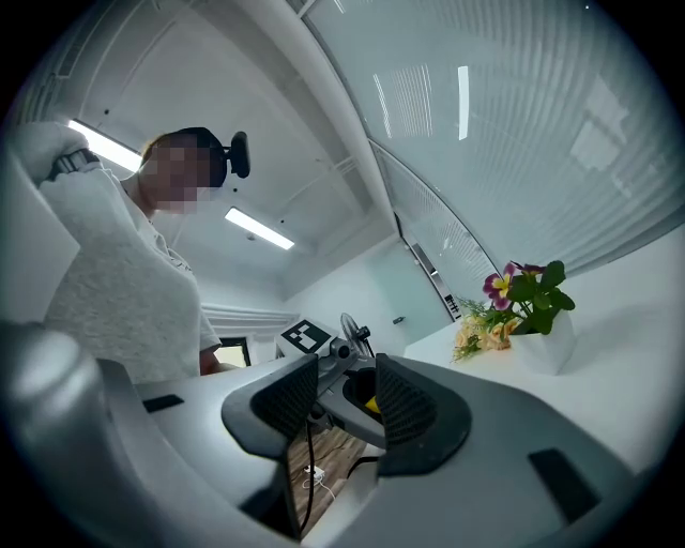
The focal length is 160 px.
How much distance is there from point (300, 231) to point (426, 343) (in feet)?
10.32

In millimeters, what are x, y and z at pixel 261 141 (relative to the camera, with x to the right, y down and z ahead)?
(-1069, -1733, 1589)

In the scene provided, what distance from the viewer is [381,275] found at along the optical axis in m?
2.89

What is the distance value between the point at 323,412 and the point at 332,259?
132.61 inches

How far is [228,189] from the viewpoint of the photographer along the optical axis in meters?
1.91

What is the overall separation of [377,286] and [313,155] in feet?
7.71

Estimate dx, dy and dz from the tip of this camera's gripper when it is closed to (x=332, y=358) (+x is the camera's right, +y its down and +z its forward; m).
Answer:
(-0.010, 0.055, 0.096)

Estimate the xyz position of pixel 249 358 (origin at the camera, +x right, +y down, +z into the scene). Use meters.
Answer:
(-1.783, 1.521, 2.603)

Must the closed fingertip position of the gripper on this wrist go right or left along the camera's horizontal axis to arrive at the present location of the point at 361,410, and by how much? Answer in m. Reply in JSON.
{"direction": "right", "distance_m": 0.024}

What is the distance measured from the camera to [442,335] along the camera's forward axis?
2.303 ft

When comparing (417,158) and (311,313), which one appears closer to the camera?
(417,158)

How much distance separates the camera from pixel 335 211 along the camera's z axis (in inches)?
126.43

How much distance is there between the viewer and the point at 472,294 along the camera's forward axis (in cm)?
104.0

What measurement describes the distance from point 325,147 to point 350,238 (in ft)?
5.98

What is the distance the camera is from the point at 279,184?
224.3cm

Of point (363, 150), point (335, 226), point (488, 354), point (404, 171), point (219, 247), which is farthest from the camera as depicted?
point (335, 226)

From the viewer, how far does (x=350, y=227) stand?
3.50 meters

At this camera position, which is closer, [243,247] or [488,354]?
[488,354]

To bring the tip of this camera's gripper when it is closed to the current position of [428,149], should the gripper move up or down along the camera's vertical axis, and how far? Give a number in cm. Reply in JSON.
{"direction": "up", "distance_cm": 66.1}

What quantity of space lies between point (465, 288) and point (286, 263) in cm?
370.0

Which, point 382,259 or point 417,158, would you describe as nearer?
point 417,158

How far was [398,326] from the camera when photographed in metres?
2.54

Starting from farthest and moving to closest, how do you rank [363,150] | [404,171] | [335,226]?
[335,226], [363,150], [404,171]

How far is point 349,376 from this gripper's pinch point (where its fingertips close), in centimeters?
11.5

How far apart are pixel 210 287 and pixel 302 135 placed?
2.77 metres

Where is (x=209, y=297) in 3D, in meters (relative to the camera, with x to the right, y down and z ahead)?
(-2.273, 0.337, 2.243)

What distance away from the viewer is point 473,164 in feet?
1.38
